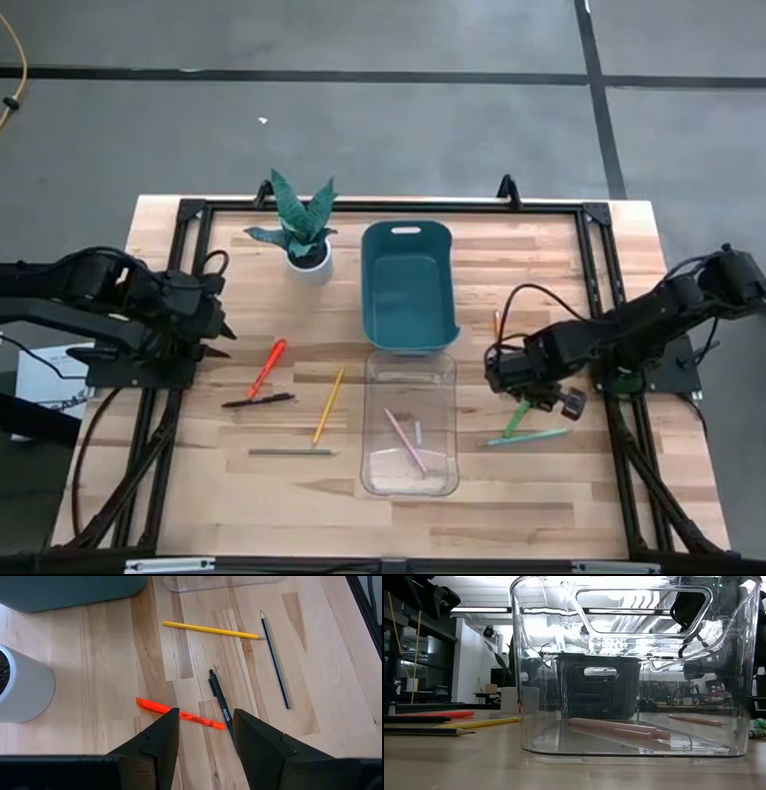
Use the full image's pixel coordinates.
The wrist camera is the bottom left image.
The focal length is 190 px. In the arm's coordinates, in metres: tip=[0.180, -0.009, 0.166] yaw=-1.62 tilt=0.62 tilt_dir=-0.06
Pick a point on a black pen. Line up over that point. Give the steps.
Black pen: at (220, 701)
Going straight down, the gripper lands at: (198, 730)
Error right in the image ~ 0.034 m
Error up in the image ~ 0.044 m
Image right, in the arm's axes = (cos(yaw), sin(yaw)) = (cos(-1.62), sin(-1.62)) = (-0.049, -0.999)
Image up, in the arm's axes = (-sin(yaw), cos(yaw)) = (0.999, -0.049)
Move = error right * image right + error up * image up = 0.034 * (-0.049, -0.999) + 0.044 * (0.999, -0.049) = (0.042, -0.036) m
Target = tip + move = (0.180, -0.009) + (0.042, -0.036) = (0.222, -0.045) m
Distance to move = sqrt(0.042**2 + (-0.036)**2) = 0.055 m
Lined up before moving (within 0.02 m)? 0.055 >= 0.02, so no
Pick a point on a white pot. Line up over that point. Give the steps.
White pot: at (20, 686)
Going straight down, the gripper lands at: (198, 730)
Error right in the image ~ -0.222 m
Error up in the image ~ 0.051 m
Image right, in the arm's axes = (cos(yaw), sin(yaw)) = (cos(-1.62), sin(-1.62)) = (-0.049, -0.999)
Image up, in the arm's axes = (-sin(yaw), cos(yaw)) = (0.999, -0.049)
Move = error right * image right + error up * image up = -0.222 * (-0.049, -0.999) + 0.051 * (0.999, -0.049) = (0.062, 0.219) m
Target = tip + move = (0.180, -0.009) + (0.062, 0.219) = (0.242, 0.210) m
Distance to move = sqrt(0.062**2 + 0.219**2) = 0.228 m
Lined up before moving (within 0.02 m)? 0.228 >= 0.02, so no
